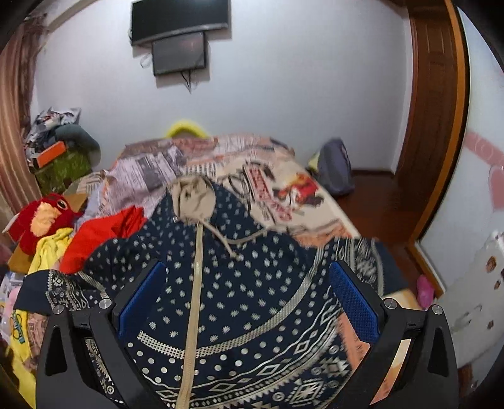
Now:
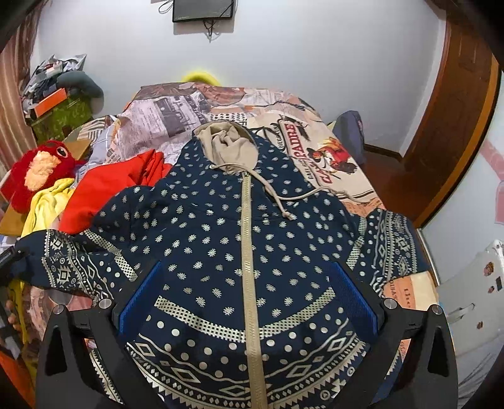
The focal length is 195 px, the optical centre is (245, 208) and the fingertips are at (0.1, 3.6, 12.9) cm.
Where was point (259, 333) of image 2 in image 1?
[196, 352]
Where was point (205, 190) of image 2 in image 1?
[168, 240]
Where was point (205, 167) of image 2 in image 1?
[170, 220]
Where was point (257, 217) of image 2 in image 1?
[207, 260]
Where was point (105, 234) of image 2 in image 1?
[94, 275]
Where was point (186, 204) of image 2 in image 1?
[152, 252]
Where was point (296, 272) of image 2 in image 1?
[239, 305]
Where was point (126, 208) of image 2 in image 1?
[108, 255]
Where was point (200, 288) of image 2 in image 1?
[154, 316]
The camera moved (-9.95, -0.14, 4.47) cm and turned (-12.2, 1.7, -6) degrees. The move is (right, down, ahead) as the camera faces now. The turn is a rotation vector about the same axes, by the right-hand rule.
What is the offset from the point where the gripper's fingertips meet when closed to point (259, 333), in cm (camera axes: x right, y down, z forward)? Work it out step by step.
In image 1: (196, 352)
Lens distortion: too large to triangulate
Depth: about 17.4 cm
Right of the camera: about 1.4 cm
Down from the camera: about 13.2 cm
From the fingertips = (right, down, depth) - fingertips = (1.4, 13.2, 17.4) - (0.1, 3.6, 12.9) = (1.3, 9.6, 4.5) cm
Between the fingers? no
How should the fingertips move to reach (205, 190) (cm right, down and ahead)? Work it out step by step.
In image 1: (168, 240)
Lens distortion: too large to triangulate
Depth: about 31.8 cm
Right of the camera: about -6.7 cm
Down from the camera: about -2.9 cm
From the fingertips = (right, down, depth) - fingertips = (-6.7, -2.9, 31.8) - (0.1, 3.6, 12.9) = (-6.8, -6.5, 18.9) cm
Between the fingers? no
